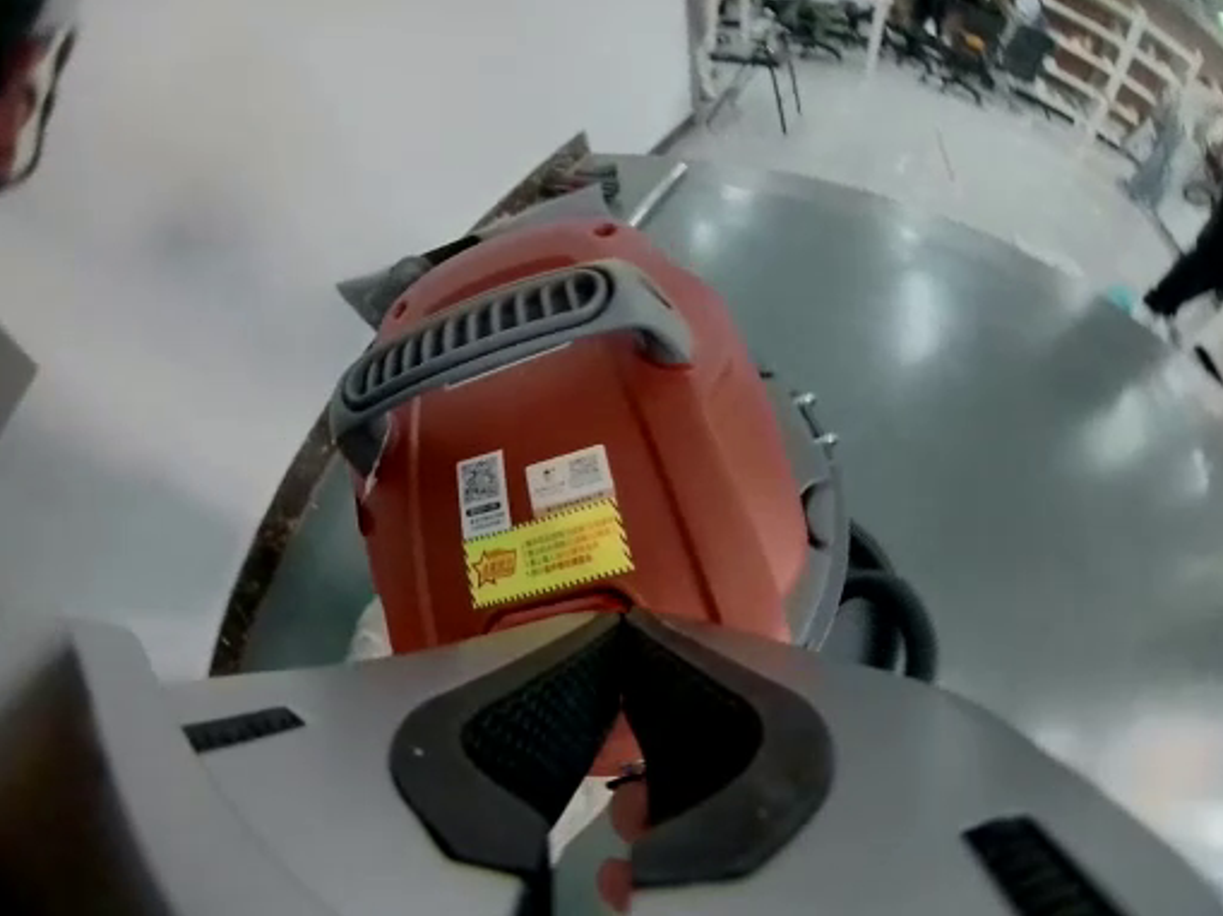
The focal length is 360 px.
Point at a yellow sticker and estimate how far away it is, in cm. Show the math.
Location: (565, 549)
Endpoints: (536, 519), (554, 587)
Size in pixels = √((554 - 536)² + (587 - 519)²) = 70 px
True size ≈ 2.4 cm
Depth = focal length × true size / size in pixels = 360 × 2.4 / 70 = 12.3 cm
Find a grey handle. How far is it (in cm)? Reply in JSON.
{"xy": [527, 318], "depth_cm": 11.1}
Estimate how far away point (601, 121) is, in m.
1.07
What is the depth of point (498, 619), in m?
0.11
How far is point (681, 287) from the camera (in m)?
0.16
